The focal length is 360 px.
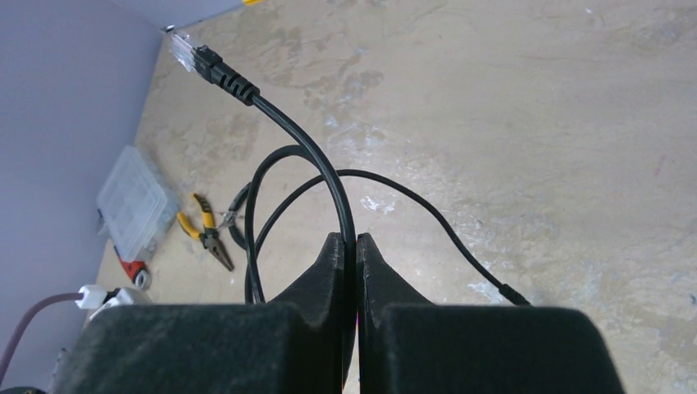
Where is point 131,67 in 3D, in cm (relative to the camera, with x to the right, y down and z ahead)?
(-50.6, -30.4, 79.7)

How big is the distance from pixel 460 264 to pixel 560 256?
0.086 meters

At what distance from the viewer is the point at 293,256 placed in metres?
0.459

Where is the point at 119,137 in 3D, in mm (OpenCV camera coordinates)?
(-525, -144, 787)

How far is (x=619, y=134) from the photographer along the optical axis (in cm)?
30.1

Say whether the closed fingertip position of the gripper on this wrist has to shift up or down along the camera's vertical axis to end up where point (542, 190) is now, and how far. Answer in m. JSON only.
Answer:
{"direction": "up", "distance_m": 0.037}

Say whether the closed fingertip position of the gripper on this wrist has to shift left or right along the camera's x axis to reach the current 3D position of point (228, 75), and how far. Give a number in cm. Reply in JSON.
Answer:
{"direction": "left", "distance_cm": 5.0}

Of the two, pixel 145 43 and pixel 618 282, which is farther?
pixel 145 43

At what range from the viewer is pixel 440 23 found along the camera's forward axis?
41.8 cm

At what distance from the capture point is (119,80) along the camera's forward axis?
2.559 feet

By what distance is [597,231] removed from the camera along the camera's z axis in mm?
294

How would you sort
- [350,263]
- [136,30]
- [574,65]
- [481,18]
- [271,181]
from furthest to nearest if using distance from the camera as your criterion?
[136,30]
[271,181]
[481,18]
[574,65]
[350,263]

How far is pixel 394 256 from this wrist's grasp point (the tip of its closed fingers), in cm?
24.3

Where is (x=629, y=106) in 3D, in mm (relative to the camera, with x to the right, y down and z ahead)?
(234, -82, 301)

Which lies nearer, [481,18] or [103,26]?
[481,18]

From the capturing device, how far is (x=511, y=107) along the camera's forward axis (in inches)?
13.94

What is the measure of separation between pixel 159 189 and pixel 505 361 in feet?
2.209

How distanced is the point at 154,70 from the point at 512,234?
0.816 metres

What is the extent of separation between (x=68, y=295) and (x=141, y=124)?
38.4cm

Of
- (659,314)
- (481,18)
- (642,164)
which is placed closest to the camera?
(659,314)

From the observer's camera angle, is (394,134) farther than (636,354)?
Yes

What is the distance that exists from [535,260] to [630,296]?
0.233ft

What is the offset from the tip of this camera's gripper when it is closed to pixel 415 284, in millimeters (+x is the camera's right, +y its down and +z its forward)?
(64, 58, 218)

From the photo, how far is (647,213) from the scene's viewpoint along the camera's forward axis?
0.280m

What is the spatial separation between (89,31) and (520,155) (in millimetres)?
863

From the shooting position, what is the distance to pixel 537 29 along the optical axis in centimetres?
35.7

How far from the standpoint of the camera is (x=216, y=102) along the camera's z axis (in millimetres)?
629
